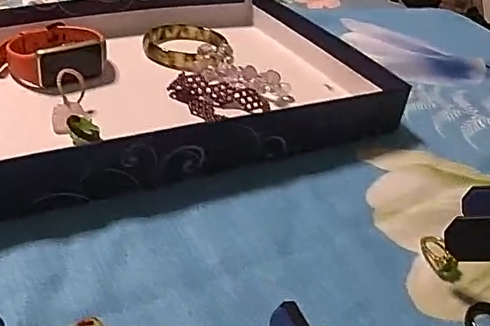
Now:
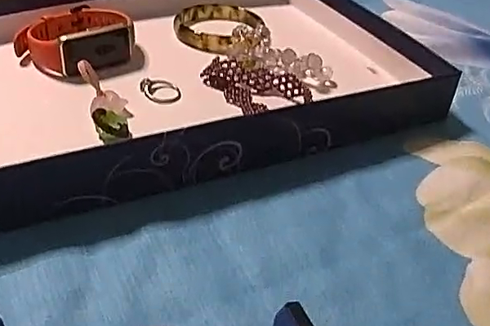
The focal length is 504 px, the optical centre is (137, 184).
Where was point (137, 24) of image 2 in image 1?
[109, 41]
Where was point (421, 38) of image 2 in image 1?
[377, 58]
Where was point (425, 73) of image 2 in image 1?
[377, 88]
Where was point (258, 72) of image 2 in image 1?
[220, 86]
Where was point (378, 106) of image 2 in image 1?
[331, 117]
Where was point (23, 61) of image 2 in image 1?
[1, 73]
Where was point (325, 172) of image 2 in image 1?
[281, 176]
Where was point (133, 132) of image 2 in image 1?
[103, 136]
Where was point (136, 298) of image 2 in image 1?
[108, 283]
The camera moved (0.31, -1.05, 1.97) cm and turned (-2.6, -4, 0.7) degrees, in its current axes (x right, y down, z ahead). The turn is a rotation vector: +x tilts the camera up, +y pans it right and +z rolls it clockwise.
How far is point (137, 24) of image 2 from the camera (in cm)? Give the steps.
Same point in image 1: (109, 41)
Lens distortion: too large to triangulate
Depth ≈ 33.8 cm
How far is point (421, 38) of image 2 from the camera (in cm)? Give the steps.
Same point in image 1: (377, 58)
Lens distortion: too large to triangulate
Depth ≈ 33.3 cm
